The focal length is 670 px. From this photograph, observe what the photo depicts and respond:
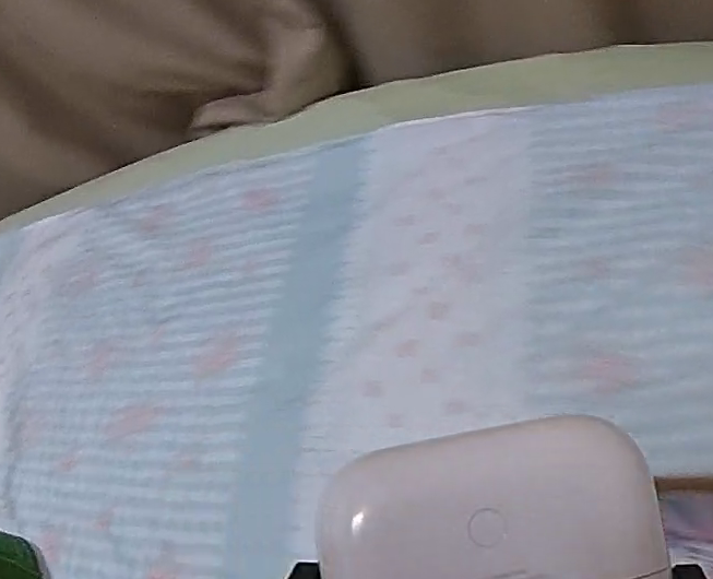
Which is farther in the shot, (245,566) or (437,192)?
(437,192)

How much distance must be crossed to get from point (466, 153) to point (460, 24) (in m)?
0.234

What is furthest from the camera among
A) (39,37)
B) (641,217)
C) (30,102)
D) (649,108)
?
(30,102)

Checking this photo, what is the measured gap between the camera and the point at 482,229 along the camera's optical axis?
1.799 feet

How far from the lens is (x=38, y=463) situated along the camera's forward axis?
0.597m

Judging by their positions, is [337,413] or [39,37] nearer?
[337,413]

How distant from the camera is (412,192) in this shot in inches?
24.07

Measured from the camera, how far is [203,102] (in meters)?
0.898

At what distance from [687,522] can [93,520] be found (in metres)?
0.469

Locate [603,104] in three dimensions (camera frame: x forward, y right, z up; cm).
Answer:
(59.3, 22.6, 18.4)

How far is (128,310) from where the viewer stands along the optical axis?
2.221 ft

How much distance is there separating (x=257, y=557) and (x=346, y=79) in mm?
580

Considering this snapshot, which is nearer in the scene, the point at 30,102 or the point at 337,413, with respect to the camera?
the point at 337,413

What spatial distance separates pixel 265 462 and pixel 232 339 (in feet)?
0.443

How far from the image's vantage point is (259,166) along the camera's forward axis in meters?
0.742

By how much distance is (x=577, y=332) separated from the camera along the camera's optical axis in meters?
0.451

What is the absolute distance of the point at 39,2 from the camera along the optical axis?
0.749 m

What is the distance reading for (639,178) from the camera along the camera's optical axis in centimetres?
51.9

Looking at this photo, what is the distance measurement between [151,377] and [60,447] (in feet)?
0.393

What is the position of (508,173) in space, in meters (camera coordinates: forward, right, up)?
(0.579, 0.131, 0.105)

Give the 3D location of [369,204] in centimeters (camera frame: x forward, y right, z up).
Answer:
(62.5, 1.1, 7.9)

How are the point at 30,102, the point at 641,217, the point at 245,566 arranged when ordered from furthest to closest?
1. the point at 30,102
2. the point at 641,217
3. the point at 245,566

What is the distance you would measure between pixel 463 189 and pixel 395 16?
287 millimetres
